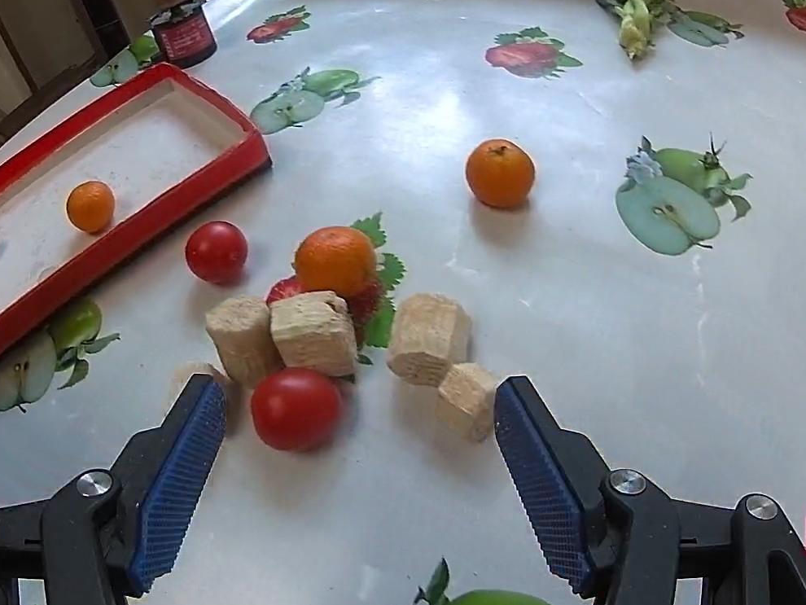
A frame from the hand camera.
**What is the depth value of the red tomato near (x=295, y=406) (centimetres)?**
Around 17.3 centimetres

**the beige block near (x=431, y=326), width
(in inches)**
Around 1.2 inches

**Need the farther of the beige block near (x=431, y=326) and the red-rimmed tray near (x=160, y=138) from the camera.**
The red-rimmed tray

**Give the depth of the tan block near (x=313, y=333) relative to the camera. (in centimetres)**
Around 18.8 centimetres

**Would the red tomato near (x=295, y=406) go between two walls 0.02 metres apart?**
No

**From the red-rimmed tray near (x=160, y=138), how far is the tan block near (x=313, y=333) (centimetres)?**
Around 26.1 centimetres

